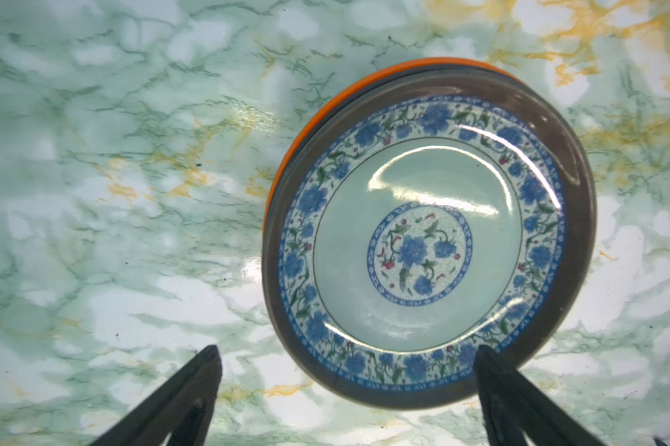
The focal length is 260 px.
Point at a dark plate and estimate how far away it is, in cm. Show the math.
Pixel: (576, 187)
Opposite edges: (311, 377), (538, 95)
Size in the image = sqrt((538 - 311)^2 + (377 - 95)^2) = 362 px
True size: about 14.8 cm
Distance from the camera = focal length * true size / size in the image = 260 * 14.8 / 362 = 10.6 cm
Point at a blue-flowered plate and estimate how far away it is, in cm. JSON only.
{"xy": [421, 252], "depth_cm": 12.8}
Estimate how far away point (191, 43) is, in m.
0.12
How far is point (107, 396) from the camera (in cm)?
18.0
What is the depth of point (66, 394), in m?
0.18
